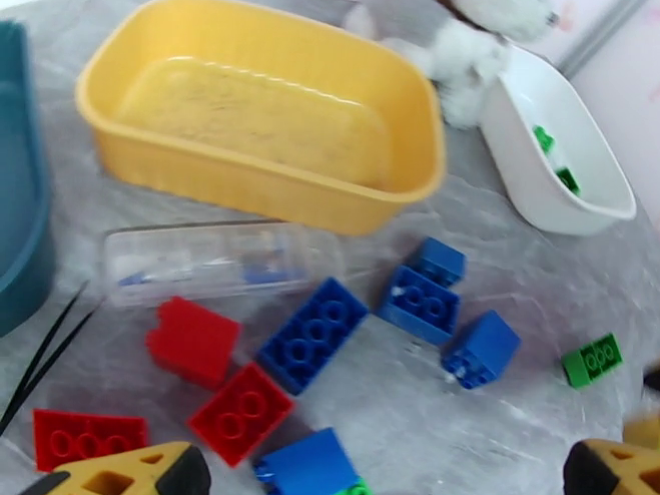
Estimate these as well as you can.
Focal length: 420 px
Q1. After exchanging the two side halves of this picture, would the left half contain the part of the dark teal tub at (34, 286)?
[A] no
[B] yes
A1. [A] no

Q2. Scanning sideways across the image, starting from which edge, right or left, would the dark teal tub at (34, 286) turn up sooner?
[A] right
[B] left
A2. [B] left

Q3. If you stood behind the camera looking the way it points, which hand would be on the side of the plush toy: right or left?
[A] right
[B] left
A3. [A] right

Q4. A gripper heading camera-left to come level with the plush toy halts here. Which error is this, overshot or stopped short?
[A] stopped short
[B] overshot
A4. [B] overshot

